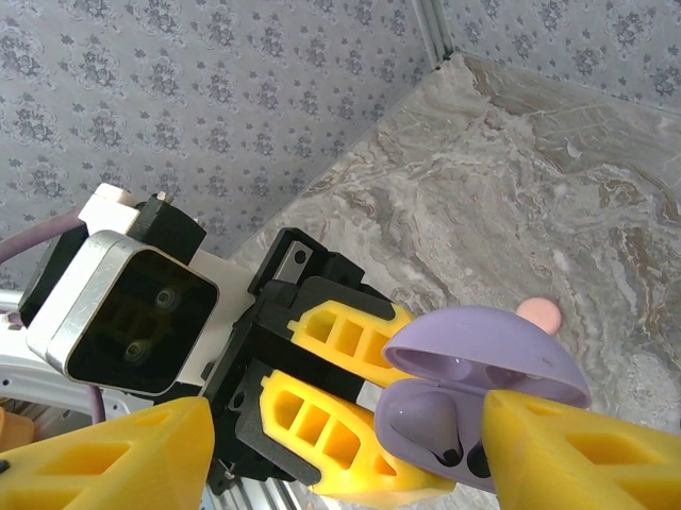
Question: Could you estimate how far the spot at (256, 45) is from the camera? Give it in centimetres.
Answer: 67.0 cm

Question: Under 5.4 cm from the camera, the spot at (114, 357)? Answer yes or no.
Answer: no

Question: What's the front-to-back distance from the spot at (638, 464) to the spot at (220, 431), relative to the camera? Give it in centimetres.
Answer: 9.1 cm

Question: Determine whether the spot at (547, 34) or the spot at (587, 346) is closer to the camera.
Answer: the spot at (587, 346)

